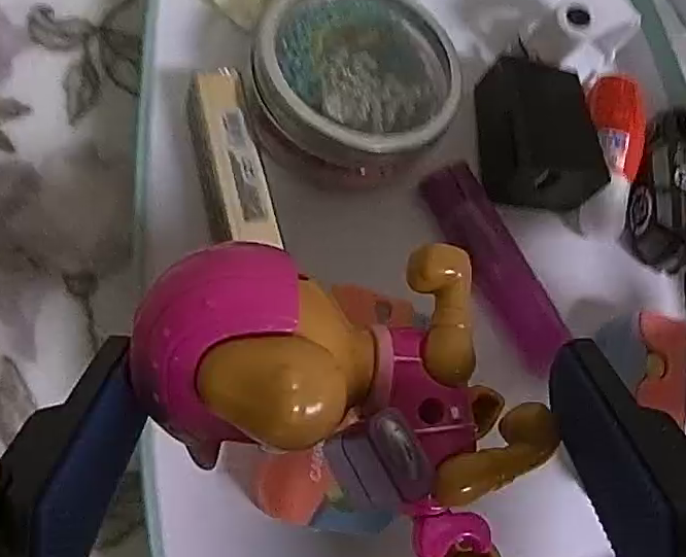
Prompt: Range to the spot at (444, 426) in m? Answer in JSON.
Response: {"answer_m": 0.109}

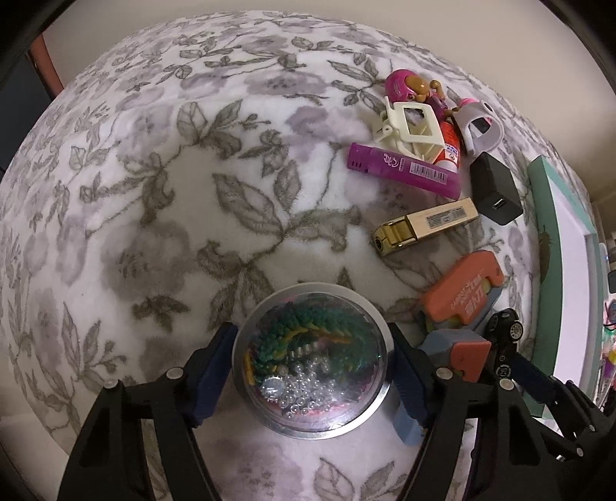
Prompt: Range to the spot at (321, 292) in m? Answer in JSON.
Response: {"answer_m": 0.100}

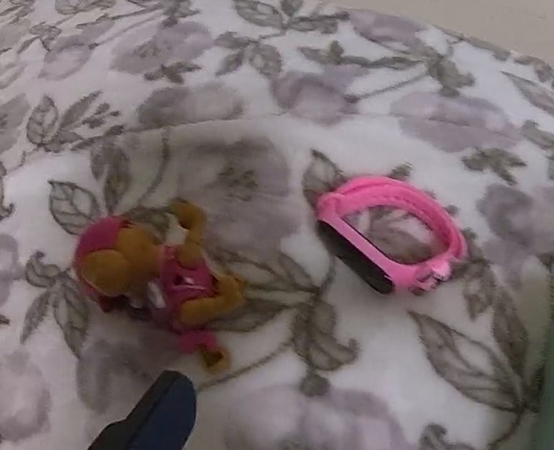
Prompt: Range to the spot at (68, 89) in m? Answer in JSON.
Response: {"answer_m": 0.283}

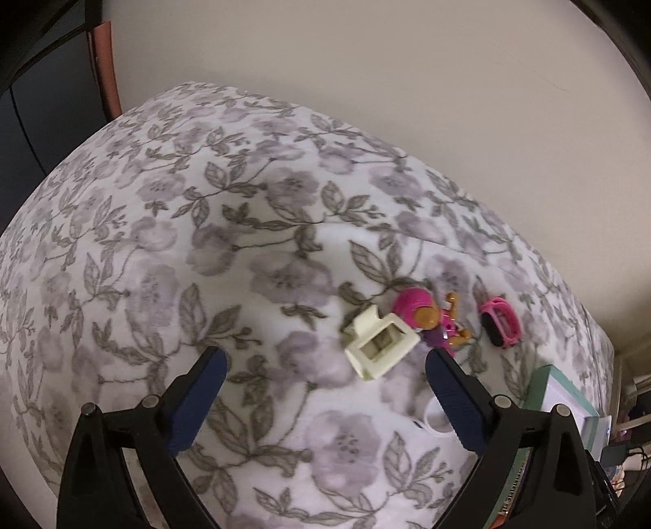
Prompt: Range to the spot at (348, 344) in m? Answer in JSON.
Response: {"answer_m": 0.204}

